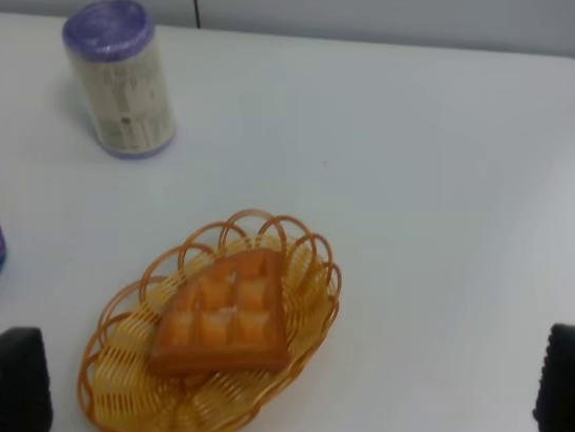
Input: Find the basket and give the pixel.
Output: (313, 250)
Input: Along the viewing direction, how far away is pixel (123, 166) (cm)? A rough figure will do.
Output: 51 centimeters
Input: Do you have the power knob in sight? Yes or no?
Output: No
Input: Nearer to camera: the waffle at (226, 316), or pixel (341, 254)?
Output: The waffle at (226, 316)
